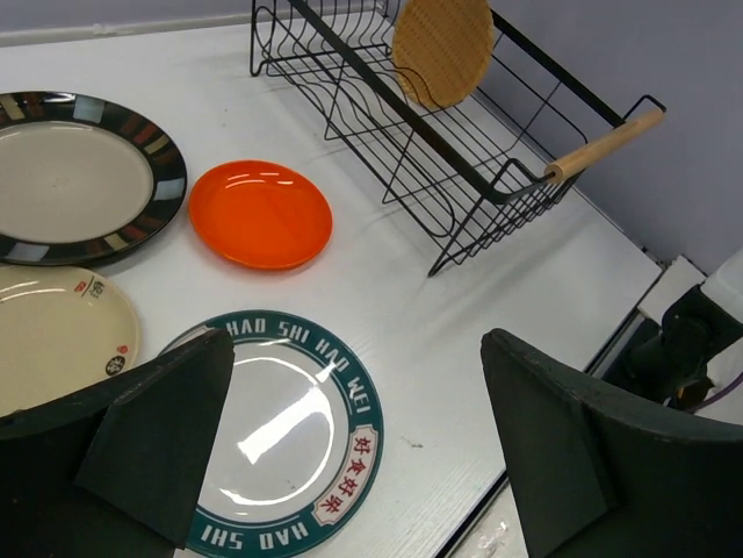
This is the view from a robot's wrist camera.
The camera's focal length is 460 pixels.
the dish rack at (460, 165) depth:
418 mm.
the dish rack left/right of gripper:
Right.
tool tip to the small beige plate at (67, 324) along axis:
124 mm.
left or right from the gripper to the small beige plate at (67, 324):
Left.
